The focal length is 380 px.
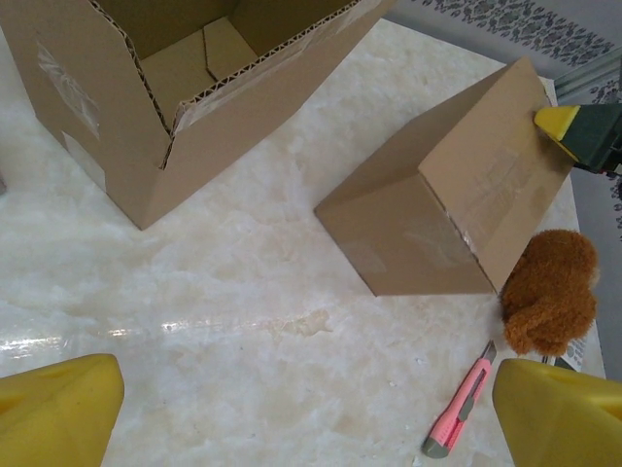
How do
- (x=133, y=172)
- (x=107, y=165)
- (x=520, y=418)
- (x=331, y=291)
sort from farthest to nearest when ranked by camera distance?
(x=331, y=291) > (x=107, y=165) > (x=133, y=172) > (x=520, y=418)

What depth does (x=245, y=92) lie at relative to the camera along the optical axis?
19.6 cm

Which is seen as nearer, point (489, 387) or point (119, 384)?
point (119, 384)

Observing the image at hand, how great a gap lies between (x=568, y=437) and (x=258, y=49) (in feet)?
1.478

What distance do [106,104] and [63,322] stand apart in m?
0.209

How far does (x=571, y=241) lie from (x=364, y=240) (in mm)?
368

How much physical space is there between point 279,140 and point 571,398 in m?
0.405

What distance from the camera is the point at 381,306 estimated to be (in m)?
0.470

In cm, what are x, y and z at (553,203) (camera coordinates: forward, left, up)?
(69.5, -45.7, 6.1)

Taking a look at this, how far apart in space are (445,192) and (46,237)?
1.091ft

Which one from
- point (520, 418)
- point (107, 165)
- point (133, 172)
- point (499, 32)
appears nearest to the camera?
point (520, 418)

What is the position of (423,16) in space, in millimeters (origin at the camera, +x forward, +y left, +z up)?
(575, -180, 335)

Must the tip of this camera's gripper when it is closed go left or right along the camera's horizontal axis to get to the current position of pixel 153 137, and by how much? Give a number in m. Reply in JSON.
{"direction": "left", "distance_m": 0.074}

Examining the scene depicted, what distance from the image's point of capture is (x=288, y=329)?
0.407m

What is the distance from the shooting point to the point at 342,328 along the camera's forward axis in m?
0.439

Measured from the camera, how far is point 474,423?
51.1cm

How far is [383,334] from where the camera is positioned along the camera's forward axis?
464 mm

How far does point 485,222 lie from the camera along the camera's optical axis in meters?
0.326

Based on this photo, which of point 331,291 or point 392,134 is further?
point 392,134

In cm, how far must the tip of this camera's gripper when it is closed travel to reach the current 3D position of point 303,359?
33.1

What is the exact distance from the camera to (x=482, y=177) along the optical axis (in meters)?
0.334

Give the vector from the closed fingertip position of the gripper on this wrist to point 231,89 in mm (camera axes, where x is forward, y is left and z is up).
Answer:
(80, 34, 101)

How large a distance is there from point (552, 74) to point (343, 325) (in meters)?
0.704

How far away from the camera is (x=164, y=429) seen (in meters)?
0.336

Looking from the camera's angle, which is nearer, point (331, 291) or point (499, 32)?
point (331, 291)

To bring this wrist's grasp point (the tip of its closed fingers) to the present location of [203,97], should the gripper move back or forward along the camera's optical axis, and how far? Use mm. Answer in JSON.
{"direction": "forward", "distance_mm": 62}

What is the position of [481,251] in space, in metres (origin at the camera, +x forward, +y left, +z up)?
(0.317, -0.148, -0.012)
